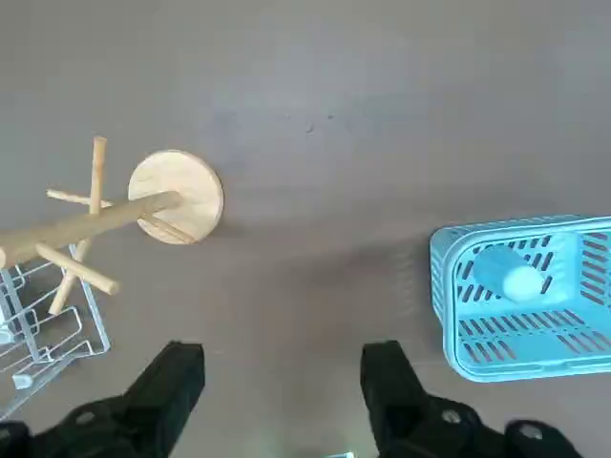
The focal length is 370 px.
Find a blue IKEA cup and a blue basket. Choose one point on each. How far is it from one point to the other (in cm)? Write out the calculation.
Blue IKEA cup: pixel (509, 277), depth ≈ 51.5 cm
Blue basket: pixel (449, 310), depth ≈ 46.8 cm
Offset across the image ≈ 11.0 cm
Depth offset = 51.5 − 46.8 = 4.7 cm
Distance = √(offset across the image² + depth offset²) = √(11.0² + 4.7²) = 12.0 cm
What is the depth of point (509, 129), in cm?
55.3
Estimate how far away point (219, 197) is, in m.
0.576
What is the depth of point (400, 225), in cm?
59.0
